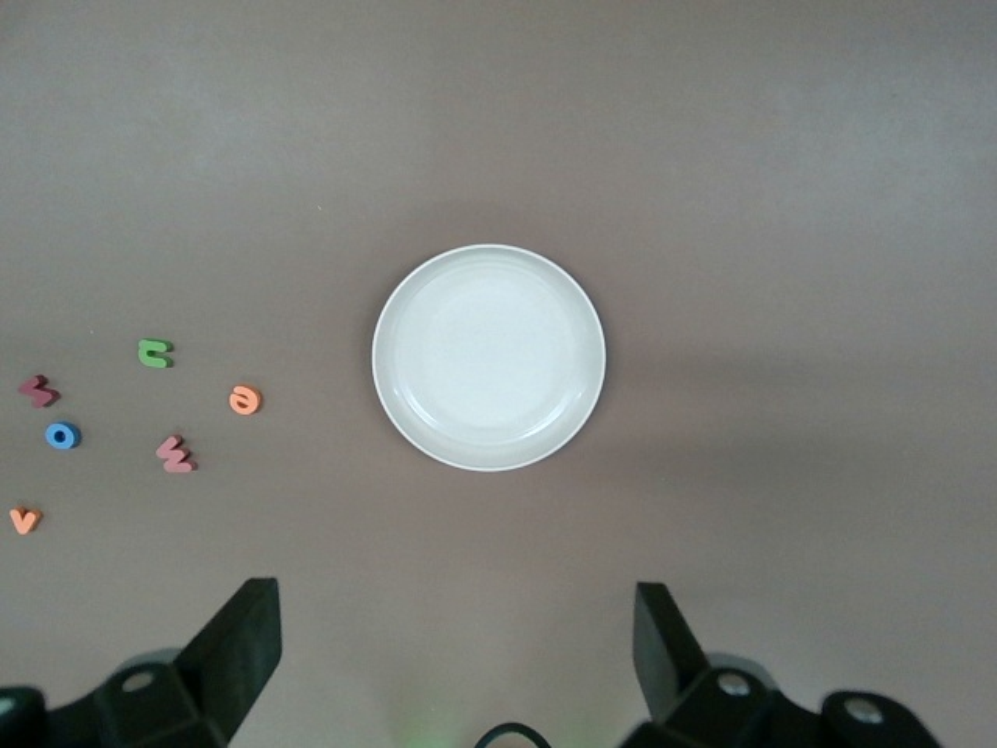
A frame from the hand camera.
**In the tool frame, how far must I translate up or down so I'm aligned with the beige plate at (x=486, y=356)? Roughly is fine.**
The gripper should go 0.03 metres up.

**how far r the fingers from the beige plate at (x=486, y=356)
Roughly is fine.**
It's 0.38 metres.

